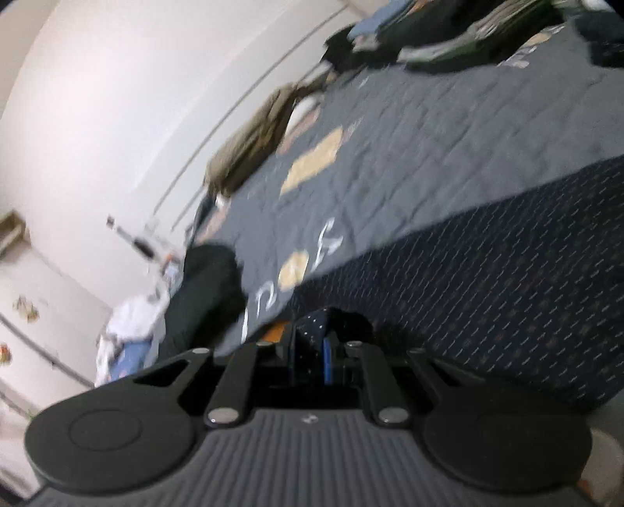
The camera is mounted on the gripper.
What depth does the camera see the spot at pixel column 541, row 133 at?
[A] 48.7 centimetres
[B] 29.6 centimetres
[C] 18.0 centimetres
C
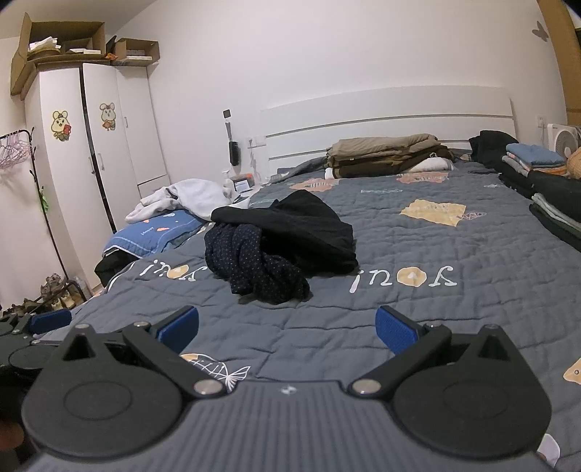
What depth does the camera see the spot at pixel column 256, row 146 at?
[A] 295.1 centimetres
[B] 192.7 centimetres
B
